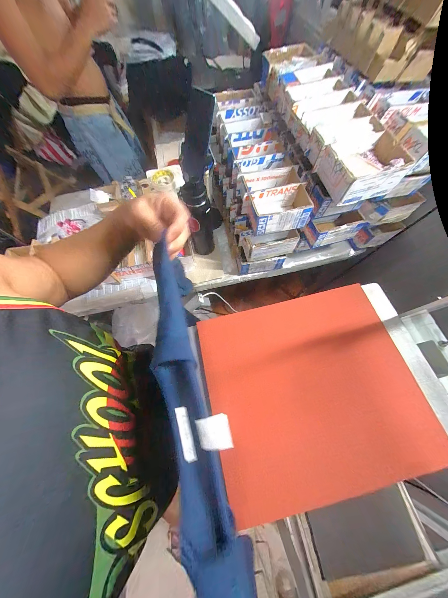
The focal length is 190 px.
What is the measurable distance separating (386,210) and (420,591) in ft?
2.734

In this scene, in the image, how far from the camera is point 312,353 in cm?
45.3

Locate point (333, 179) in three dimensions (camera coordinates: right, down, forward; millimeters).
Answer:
(274, -300, 476)

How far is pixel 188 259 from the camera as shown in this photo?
64.3 cm

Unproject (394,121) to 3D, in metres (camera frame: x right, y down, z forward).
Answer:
(0.454, -0.472, 0.505)

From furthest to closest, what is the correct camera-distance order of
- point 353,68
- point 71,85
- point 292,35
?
point 292,35
point 71,85
point 353,68

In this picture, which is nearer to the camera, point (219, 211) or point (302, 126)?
point (302, 126)

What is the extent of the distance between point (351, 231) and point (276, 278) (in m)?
0.410

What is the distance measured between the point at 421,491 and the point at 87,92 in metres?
2.337

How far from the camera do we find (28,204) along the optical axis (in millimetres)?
1583

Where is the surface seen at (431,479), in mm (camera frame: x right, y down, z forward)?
(862, 752, 788)

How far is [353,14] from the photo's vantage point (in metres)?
0.554

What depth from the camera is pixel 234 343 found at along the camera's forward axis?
48.6cm

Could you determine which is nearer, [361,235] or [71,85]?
[361,235]

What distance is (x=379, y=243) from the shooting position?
27.40 inches

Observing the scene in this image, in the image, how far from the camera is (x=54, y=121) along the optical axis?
1635mm

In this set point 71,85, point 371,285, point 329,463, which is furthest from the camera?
point 71,85

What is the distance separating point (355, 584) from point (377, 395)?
1.177 ft

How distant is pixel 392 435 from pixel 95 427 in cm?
52.6

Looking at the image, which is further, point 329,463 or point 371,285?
point 371,285

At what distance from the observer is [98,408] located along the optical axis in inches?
7.70

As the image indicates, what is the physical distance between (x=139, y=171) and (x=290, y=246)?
1.005m

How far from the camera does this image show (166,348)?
7.66 inches
